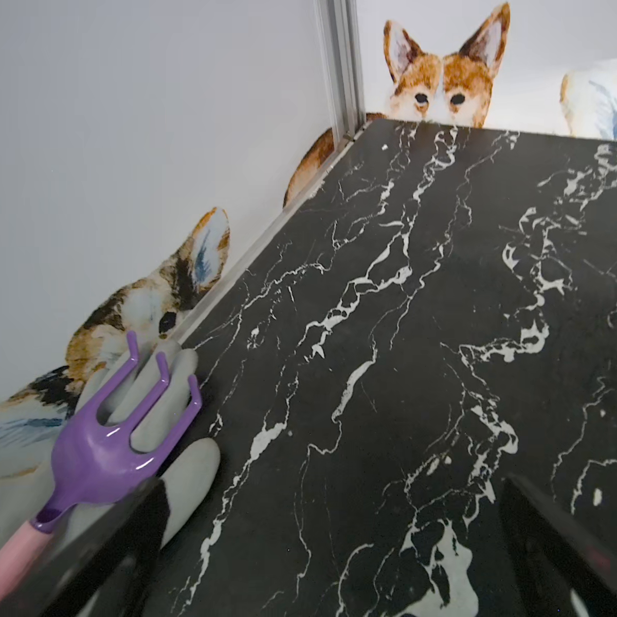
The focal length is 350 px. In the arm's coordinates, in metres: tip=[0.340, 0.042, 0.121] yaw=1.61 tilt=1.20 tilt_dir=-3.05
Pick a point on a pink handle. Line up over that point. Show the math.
Pink handle: at (8, 569)
Going straight down, the gripper lands at: (366, 560)
Offset right in the image ≈ -0.186 m
Offset up in the image ≈ -0.003 m
Image right, in the arm's axes = (cos(yaw), sin(yaw)) = (cos(1.61), sin(1.61)) = (-0.039, 0.999)
Image up, in the arm's axes = (-sin(yaw), cos(yaw)) = (-0.999, -0.039)
Move = offset right × image right + offset up × image up = -0.186 × (-0.039, 0.999) + (-0.003) × (-0.999, -0.039) = (0.010, -0.186) m
Goal = tip + move = (0.340, 0.042) + (0.010, -0.186) = (0.350, -0.144) m
Distance to move = √(0.010² + (-0.186)²) = 0.186 m
Lined up already (within 0.02 m)? 0.186 ≥ 0.02, so no
